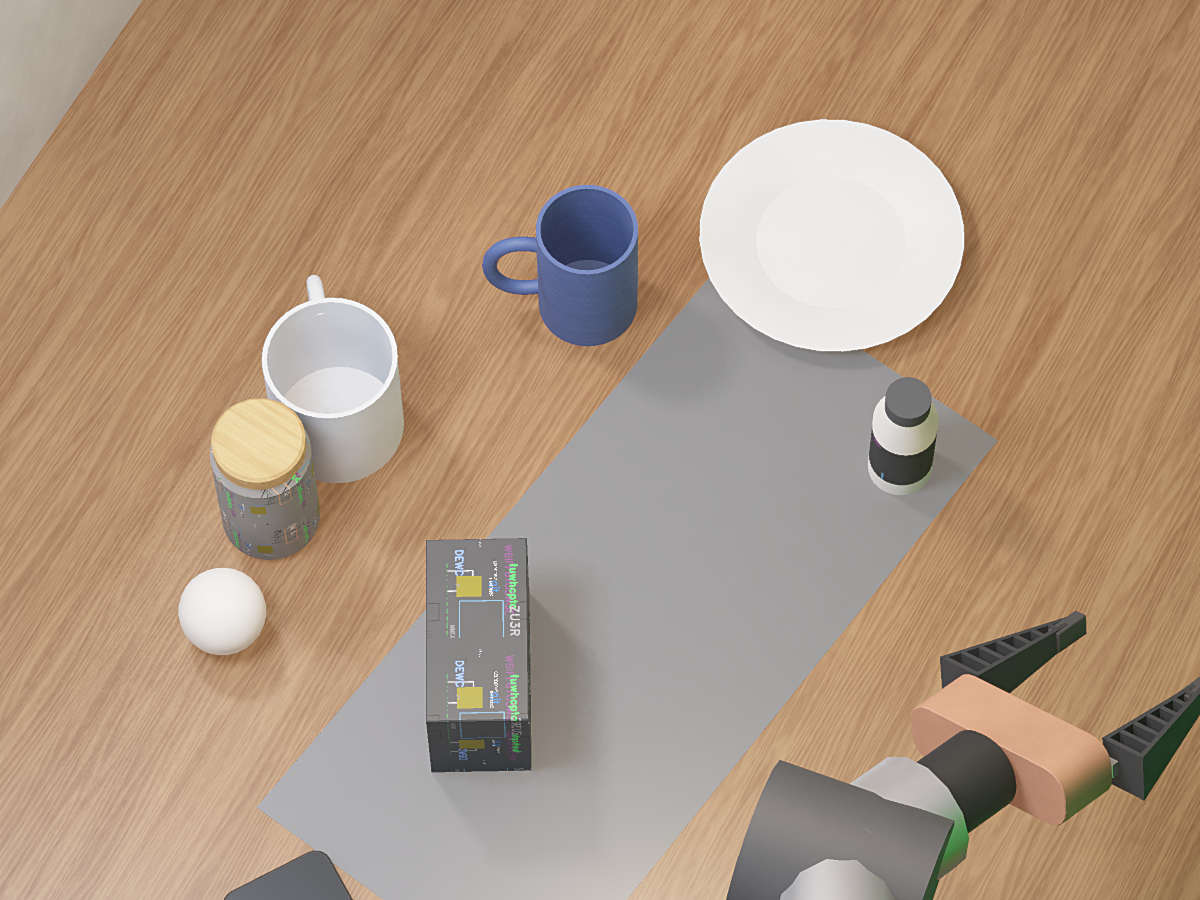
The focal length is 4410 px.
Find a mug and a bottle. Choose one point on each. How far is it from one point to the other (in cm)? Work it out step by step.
Mug: at (337, 383), depth ≈ 296.4 cm
Bottle: at (903, 437), depth ≈ 286.0 cm
Gap in the image plane ≈ 37.5 cm
Depth gap = 296.4 − 286.0 = 10.4 cm
Distance = √(gap in the image plane² + depth gap²) = √(37.5² + 10.4²) = 38.9 cm
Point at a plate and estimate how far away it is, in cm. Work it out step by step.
Position in the image: (831, 235)
Edges: (700, 235), (963, 235)
Size in pixels = 963 − 700 = 263 px
Real size ≈ 17.9 cm
Depth = focal length × real size ÷ size in pixels = 4410 × 17.9 ÷ 263 = 300.1 cm
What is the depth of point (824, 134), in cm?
303.6
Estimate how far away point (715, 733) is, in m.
2.855
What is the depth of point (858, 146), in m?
3.033
